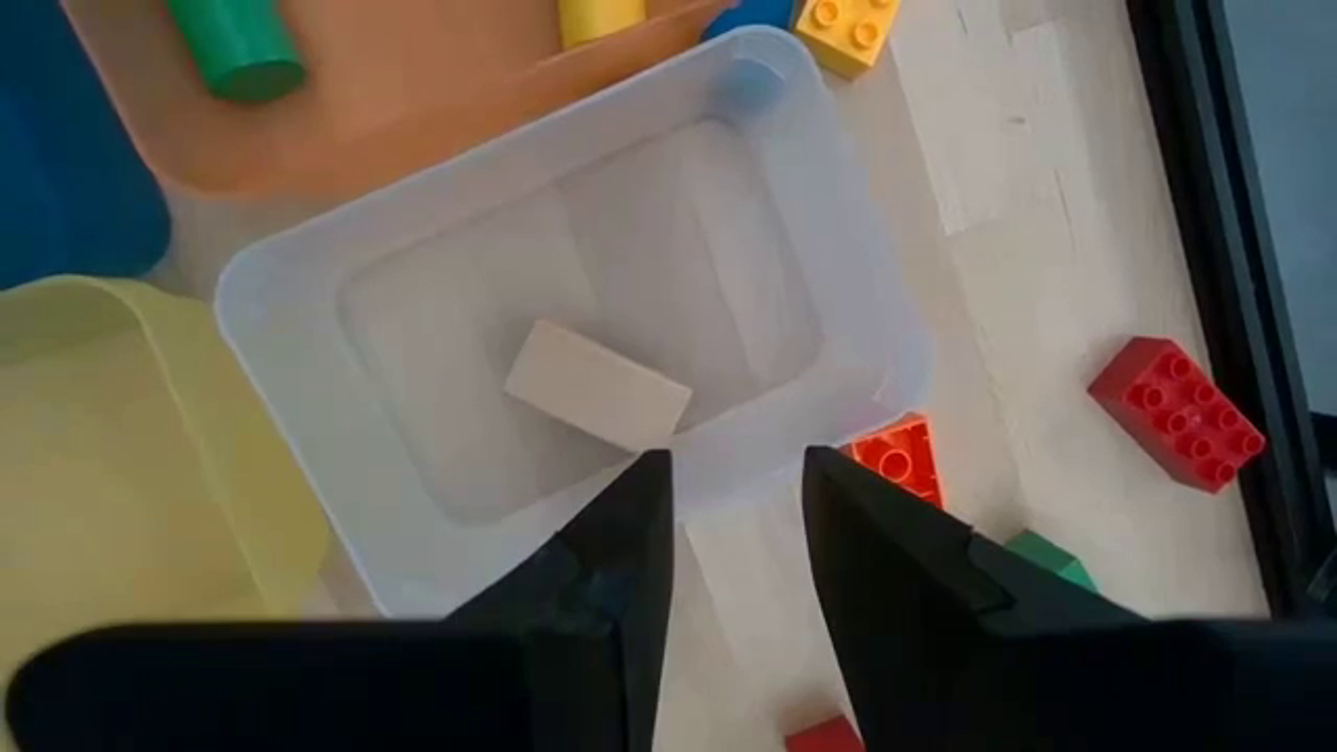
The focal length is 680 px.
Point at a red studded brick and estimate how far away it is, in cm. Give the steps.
Position in the image: (1177, 410)
Opposite edges: (1118, 353), (1237, 473)
Span in pixels = sqrt((1237 - 1118)**2 + (473 - 353)**2) = 169 px
True span ~ 6.8 cm
Depth = focal length * true span / span in pixels = 680 * 6.8 / 169 = 27.4 cm
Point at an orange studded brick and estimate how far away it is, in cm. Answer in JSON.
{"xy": [899, 454], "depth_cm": 26.4}
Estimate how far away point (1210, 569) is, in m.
0.308
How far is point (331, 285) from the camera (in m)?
0.250
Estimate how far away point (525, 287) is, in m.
0.260
